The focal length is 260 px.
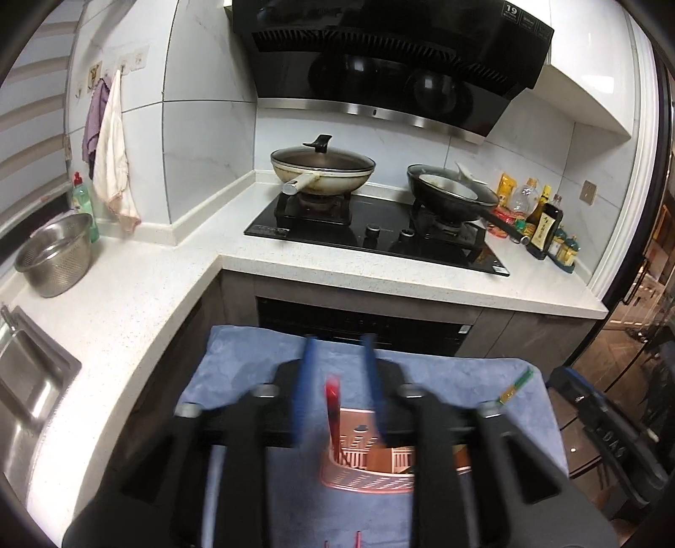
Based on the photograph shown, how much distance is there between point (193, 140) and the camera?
53.5 centimetres

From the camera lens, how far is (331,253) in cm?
61.3

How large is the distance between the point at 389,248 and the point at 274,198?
444 millimetres

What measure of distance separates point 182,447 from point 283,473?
303mm

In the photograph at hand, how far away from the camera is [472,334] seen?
66.4 cm

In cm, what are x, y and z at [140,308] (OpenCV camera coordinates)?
(-36.7, 6.5, 37.7)

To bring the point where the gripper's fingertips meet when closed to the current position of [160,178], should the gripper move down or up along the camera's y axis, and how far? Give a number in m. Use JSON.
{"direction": "up", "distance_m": 0.253}

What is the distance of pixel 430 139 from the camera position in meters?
0.889

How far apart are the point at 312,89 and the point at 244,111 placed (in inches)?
10.20

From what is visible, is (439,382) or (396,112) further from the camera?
(396,112)

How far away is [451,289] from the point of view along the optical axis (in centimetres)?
56.3

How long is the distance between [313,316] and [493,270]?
52.4cm

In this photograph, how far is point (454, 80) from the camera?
610 millimetres

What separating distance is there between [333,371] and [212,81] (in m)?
0.780

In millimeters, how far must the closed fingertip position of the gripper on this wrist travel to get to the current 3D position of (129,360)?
373

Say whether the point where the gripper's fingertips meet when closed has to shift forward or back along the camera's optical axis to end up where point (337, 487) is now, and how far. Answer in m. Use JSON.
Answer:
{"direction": "forward", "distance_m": 0.122}

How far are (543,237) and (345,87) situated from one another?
0.911 m

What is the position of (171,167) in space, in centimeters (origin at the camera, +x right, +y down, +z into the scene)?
(-39.2, -24.9, 48.3)

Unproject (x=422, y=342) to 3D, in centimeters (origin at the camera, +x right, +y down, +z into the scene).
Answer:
(23.9, 19.5, 69.2)

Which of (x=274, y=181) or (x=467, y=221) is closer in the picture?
(x=467, y=221)

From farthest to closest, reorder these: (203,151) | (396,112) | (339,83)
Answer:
(396,112) → (339,83) → (203,151)

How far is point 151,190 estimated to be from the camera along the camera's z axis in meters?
0.481

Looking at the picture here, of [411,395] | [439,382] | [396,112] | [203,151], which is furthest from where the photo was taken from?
[396,112]

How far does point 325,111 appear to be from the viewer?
82.2 centimetres

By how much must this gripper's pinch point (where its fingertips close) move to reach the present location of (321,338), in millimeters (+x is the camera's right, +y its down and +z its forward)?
(-47, 144, 574)

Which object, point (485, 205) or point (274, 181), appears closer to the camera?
point (485, 205)

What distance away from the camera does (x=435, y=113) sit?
755mm
